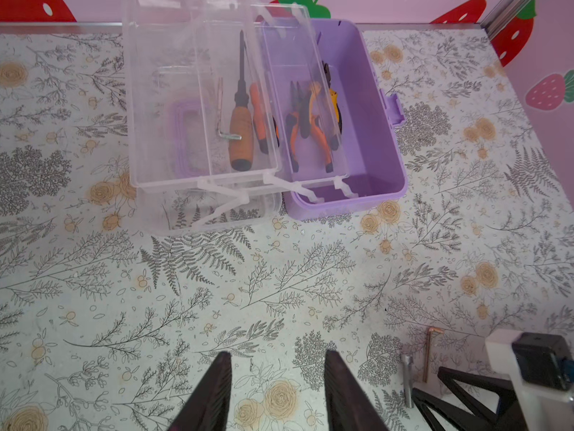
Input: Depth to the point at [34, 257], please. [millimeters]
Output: I'd estimate 269 mm.
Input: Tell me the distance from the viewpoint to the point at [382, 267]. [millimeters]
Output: I'd say 355 mm.
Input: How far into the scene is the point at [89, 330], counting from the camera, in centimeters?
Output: The camera is 26.0 cm from the point at [89, 330].
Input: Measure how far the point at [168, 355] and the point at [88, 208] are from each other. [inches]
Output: 7.8 in or so.
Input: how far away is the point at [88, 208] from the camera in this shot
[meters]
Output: Depth: 0.296 m.
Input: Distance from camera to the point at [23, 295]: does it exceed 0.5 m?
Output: No.
